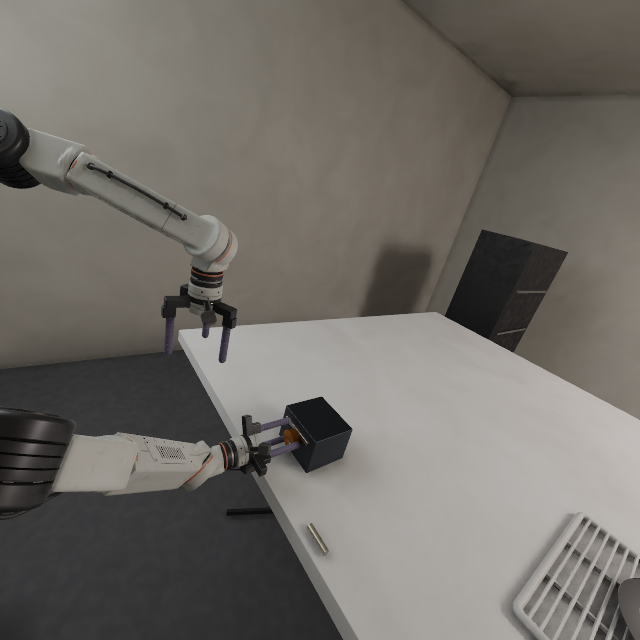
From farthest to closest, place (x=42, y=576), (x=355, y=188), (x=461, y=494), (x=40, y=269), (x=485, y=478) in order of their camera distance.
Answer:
(x=355, y=188) > (x=40, y=269) > (x=42, y=576) > (x=485, y=478) > (x=461, y=494)

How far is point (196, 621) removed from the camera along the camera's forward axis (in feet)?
3.628

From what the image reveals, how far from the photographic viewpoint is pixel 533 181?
3.307 m

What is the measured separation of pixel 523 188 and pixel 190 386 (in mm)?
3693

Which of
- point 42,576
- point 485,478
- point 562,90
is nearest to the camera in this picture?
point 485,478

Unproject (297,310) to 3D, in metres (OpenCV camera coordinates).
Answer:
(-0.211, -0.089, 3.045)

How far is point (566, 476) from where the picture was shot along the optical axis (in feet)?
3.633

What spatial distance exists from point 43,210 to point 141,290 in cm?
65.0

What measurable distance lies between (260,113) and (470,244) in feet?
9.261

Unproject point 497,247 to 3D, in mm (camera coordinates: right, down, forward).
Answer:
(1302, -532, 2385)

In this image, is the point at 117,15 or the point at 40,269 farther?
the point at 40,269

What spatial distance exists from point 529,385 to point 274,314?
6.452 feet

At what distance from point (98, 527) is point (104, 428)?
1.822 ft

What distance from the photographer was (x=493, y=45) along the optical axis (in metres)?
2.538

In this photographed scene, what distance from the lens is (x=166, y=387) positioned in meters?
2.110

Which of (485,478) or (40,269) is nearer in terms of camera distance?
(485,478)

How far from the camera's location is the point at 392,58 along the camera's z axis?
2445 mm

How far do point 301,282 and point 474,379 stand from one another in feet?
5.660

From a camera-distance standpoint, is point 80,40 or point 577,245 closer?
point 80,40

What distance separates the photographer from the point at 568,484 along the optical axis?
42.23 inches

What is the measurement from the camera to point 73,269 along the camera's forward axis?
1893 mm

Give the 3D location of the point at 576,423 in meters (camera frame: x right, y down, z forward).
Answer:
(1.152, 0.465, 1.460)

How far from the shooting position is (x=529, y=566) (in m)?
0.772
